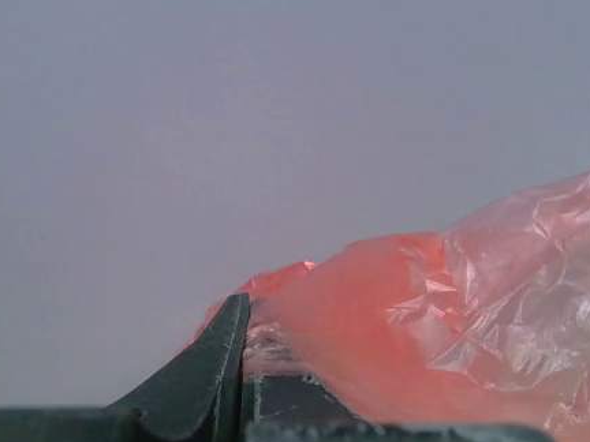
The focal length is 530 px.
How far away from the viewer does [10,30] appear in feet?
1.025

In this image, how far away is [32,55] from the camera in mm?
321

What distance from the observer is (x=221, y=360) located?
0.317 feet

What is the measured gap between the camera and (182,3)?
1.078ft

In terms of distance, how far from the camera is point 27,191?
34.2cm

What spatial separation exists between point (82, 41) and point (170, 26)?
2.15 inches

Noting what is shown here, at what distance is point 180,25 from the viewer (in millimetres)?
331

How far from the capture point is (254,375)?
90mm

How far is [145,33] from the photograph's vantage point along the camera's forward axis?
329 mm

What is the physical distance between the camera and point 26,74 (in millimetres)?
323

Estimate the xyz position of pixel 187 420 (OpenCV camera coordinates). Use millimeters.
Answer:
(-14, 26, 69)

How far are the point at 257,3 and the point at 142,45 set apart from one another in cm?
7.7

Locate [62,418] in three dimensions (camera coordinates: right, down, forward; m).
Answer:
(-0.015, 0.013, 0.033)

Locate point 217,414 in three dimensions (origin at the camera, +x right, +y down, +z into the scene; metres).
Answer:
(-0.011, 0.027, 0.075)
